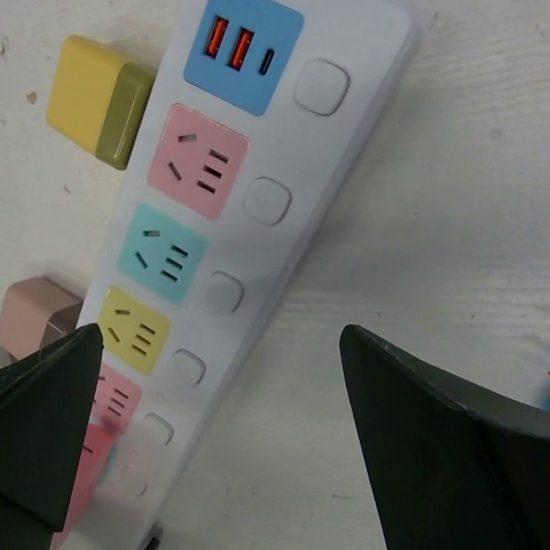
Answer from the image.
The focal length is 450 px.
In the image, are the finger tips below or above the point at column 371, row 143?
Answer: below
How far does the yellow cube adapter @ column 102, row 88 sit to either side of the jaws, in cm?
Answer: 4.7 cm left
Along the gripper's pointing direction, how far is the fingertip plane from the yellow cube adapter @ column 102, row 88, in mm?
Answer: 89 mm
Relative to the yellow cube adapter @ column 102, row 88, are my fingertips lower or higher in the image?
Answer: lower
